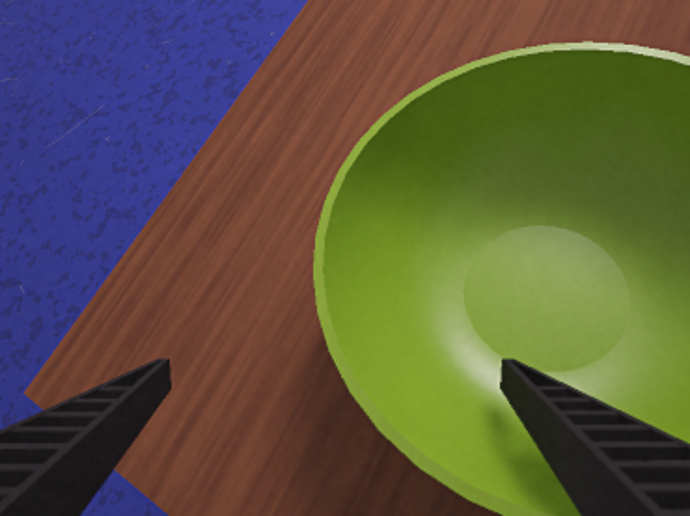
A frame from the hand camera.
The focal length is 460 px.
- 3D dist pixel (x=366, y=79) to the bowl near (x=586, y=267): 0.140 meters
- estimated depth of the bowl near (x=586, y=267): 0.160 meters
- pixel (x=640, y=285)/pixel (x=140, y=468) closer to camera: Pixel (x=640, y=285)
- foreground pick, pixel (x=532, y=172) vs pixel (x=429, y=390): Pixel (x=429, y=390)
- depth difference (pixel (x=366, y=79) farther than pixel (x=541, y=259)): 0.066 meters
